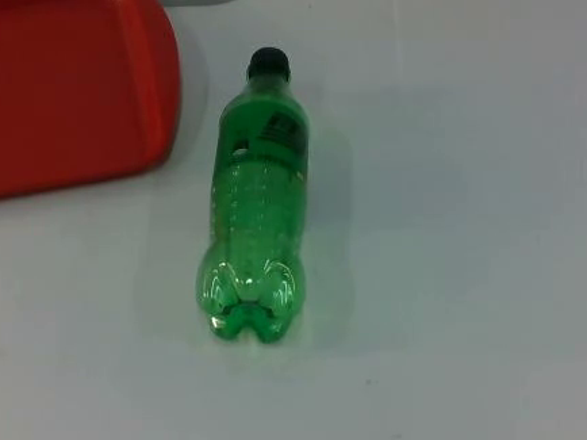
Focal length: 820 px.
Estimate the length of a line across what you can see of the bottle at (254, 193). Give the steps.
Real size ≈ 5.7 cm
Endpoints: (211, 193), (304, 195)
Apparent size = √((304 - 211)² + (195 - 193)²) = 93 px
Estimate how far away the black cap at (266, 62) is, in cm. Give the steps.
Real size ≈ 2.7 cm
Endpoints: (251, 62), (289, 64)
Apparent size = √((289 - 251)² + (64 - 62)²) = 38 px
Distance = focal length × real size / apparent size = 820 × 2.7 / 38 = 58.3 cm
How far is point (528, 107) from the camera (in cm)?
61.0
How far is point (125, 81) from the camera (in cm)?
65.3
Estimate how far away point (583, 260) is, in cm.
51.3
